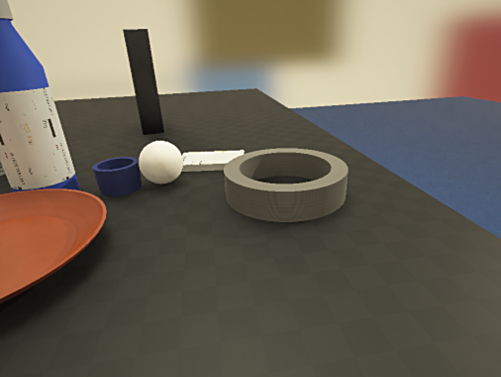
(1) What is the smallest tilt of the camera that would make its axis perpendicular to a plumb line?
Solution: 24 deg
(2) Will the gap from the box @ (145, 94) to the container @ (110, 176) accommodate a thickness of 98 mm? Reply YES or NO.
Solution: YES
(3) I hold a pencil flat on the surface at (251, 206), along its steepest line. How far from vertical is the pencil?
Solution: 0 deg
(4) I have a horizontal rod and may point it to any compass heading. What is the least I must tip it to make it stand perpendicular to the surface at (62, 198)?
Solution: 54 deg
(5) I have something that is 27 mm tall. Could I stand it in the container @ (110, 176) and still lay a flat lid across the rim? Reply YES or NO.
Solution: NO
